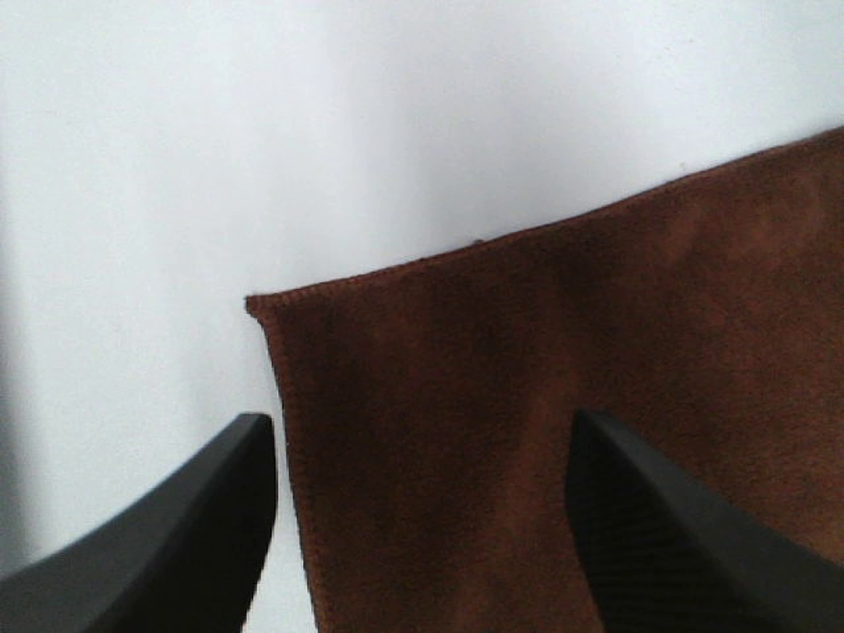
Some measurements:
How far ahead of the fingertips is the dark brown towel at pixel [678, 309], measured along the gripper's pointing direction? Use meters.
0.078
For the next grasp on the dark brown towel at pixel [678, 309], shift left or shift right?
right
